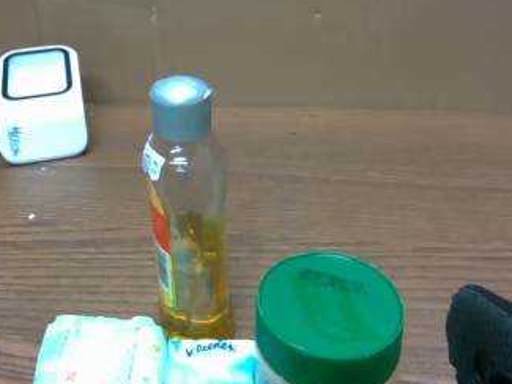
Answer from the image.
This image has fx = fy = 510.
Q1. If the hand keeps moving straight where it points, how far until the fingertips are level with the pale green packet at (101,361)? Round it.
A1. 12 cm

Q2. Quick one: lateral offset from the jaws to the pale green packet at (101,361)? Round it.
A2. left 5 cm

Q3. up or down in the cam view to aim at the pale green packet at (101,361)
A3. down

